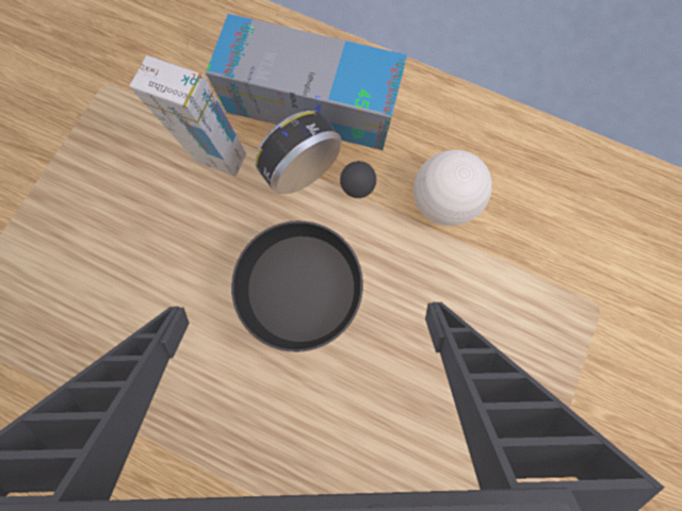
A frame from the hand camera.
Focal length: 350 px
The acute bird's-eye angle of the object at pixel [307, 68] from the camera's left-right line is 15 deg.
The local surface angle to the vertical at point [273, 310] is 90 deg.
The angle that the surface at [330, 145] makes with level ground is 90 deg.
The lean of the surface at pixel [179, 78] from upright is 90 deg.
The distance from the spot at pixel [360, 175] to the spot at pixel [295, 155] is 0.07 m.
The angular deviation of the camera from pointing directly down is 11 deg.
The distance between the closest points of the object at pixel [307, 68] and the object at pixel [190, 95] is 0.04 m.
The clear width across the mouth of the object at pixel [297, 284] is 0.12 m.
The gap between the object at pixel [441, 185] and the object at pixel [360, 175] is 0.04 m.
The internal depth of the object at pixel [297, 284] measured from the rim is 0.03 m.
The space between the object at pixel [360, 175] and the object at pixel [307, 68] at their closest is 0.03 m.
